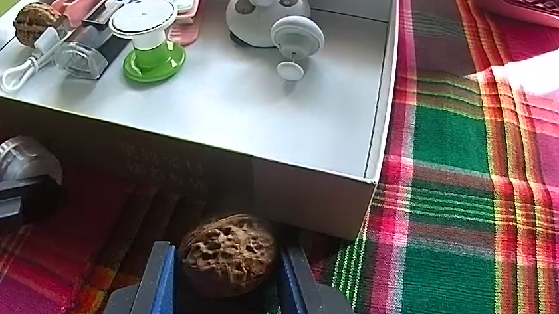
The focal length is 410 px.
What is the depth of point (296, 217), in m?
0.14
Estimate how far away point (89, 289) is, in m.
0.13
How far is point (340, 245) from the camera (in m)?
0.14
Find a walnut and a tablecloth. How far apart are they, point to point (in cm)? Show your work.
Walnut: at (229, 253), depth: about 10.9 cm
Tablecloth: at (558, 238), depth: about 12.1 cm
Offset across the image: about 13.5 cm
Depth offset = 12.1 - 10.9 = 1.2 cm
Straight-line distance = sqrt(offset across the image^2 + depth offset^2) = sqrt(13.5^2 + 1.2^2) = 13.6 cm
